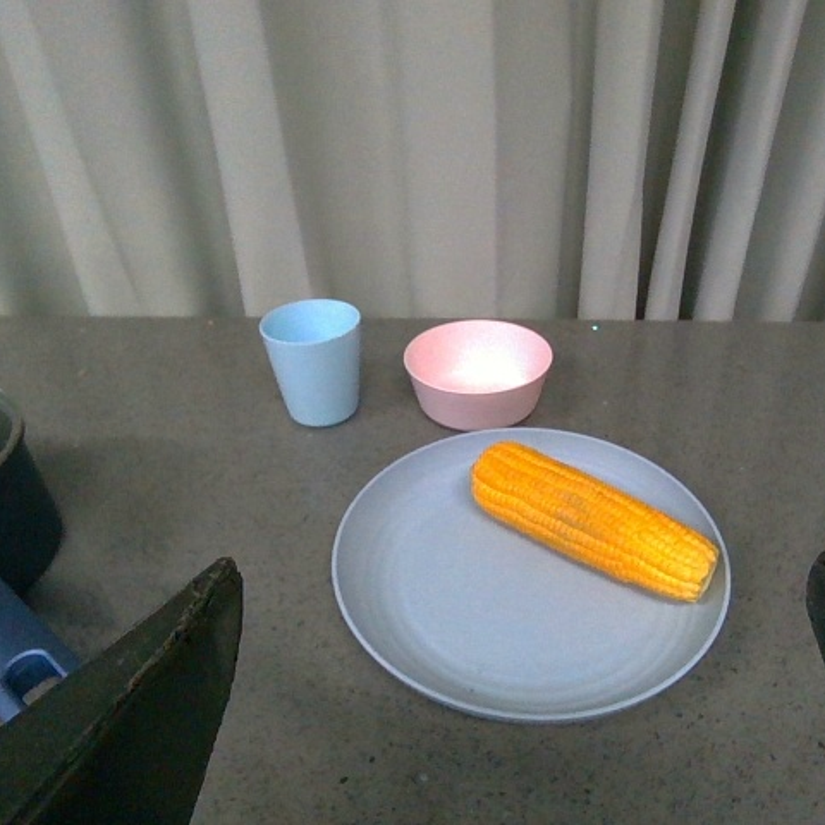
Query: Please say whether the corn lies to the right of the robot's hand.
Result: Yes.
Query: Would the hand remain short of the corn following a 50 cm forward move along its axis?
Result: No.
